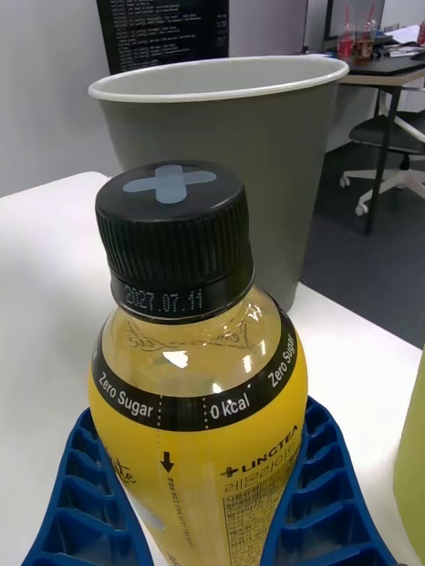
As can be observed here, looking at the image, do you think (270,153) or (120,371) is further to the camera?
(270,153)

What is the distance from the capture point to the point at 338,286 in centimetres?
159.9

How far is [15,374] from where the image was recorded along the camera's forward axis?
35.0 centimetres

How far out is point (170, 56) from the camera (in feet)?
4.637

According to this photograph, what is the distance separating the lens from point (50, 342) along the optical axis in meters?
0.384

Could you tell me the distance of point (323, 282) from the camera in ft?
5.355

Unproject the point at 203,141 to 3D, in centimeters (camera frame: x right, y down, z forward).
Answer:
(-0.6, -9.3, 23.6)

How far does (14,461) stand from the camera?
277 mm

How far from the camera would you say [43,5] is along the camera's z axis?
4.324 feet

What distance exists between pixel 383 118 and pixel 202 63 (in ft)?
6.716

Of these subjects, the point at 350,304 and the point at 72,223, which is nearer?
the point at 72,223

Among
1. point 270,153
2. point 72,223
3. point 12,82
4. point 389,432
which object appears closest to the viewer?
point 270,153

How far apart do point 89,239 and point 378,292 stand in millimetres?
1350

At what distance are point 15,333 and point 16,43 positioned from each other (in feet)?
4.605

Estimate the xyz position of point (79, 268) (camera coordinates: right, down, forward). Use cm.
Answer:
(-18.4, -2.0, 49.5)

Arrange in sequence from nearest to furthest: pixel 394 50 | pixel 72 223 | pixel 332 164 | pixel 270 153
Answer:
pixel 270 153
pixel 72 223
pixel 394 50
pixel 332 164

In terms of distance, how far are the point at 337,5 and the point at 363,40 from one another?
383 millimetres

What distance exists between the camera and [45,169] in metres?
1.558

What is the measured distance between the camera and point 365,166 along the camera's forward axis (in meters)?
2.710

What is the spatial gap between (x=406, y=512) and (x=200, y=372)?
0.214 meters

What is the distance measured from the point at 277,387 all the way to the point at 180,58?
165.3 centimetres

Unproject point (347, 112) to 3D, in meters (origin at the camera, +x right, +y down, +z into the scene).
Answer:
(1.064, -1.350, 2.837)

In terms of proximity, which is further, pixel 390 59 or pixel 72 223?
pixel 390 59
